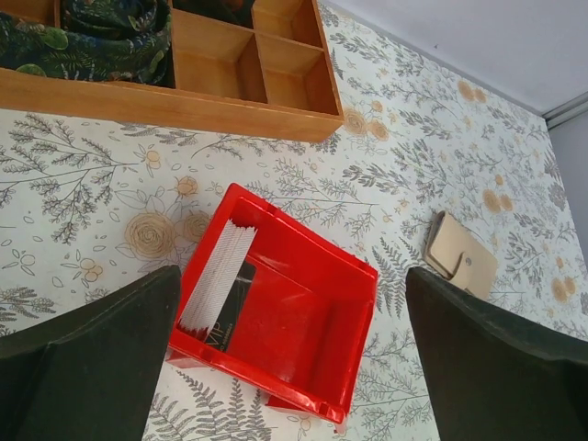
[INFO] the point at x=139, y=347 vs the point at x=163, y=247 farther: the point at x=163, y=247
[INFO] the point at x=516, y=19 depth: 59.7 cm
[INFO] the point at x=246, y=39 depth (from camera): 39.3 cm
